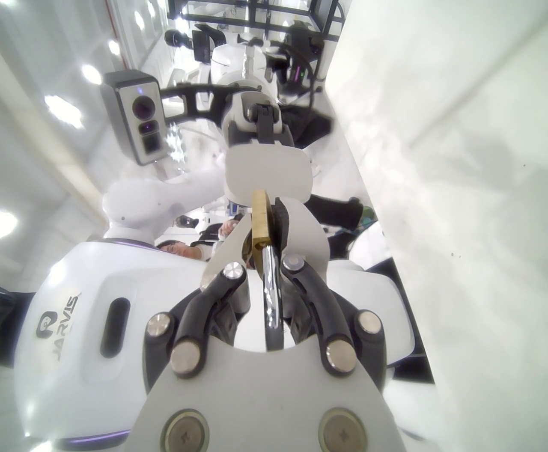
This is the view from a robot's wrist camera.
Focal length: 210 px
the padlock at column 259, row 213 depth (from camera) ... 104 mm
the spot at column 384, row 214 depth (from camera) ... 276 mm
the spot at column 102, row 16 depth (from camera) ... 2827 mm
the spot at column 411, row 281 depth (from camera) ... 231 mm
the spot at column 236, row 181 depth (from camera) ... 130 mm
the spot at column 449, row 369 depth (from camera) ... 180 mm
the spot at column 83, row 220 range from camera ... 3332 mm
measured depth of the spot at column 103, row 22 ... 2872 mm
